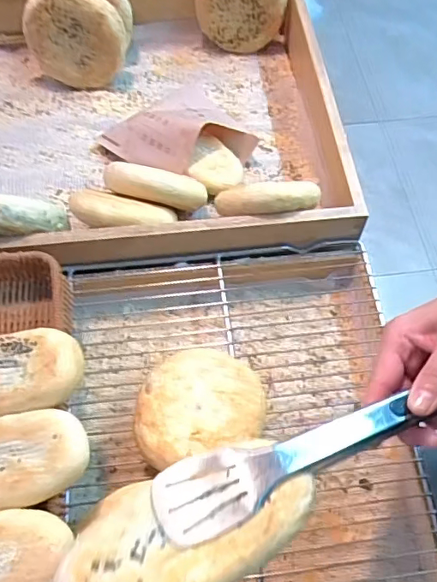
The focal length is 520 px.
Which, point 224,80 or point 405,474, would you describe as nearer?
point 405,474

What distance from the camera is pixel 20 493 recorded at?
1.198 feet

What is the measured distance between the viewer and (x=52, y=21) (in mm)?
672

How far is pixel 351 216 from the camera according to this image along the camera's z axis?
1.676 ft

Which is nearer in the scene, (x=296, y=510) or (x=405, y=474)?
(x=296, y=510)

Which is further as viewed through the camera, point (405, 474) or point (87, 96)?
point (87, 96)

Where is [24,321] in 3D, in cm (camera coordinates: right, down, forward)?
(-18.3, 2.9, 49.6)

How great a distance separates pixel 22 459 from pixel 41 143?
1.468 ft

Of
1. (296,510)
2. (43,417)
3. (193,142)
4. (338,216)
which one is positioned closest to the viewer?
(296,510)

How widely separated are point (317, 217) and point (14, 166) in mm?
391

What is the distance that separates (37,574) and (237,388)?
0.198 m

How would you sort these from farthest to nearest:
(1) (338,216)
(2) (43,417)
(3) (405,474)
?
1. (1) (338,216)
2. (3) (405,474)
3. (2) (43,417)

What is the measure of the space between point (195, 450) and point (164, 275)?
7.46 inches

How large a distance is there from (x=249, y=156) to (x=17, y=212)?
29.0 centimetres

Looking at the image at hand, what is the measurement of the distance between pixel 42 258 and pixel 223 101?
36.3 centimetres

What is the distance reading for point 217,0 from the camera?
0.719m

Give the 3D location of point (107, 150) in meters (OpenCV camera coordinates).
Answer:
(-0.137, -0.174, 0.656)

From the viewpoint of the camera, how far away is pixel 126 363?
533 millimetres

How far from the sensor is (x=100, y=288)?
0.529 metres

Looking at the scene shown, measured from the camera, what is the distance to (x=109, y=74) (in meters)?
0.725

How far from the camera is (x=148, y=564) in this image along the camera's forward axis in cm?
26.1

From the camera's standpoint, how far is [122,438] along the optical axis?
0.494m

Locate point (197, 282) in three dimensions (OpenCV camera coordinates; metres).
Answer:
(-0.021, -0.009, 0.524)
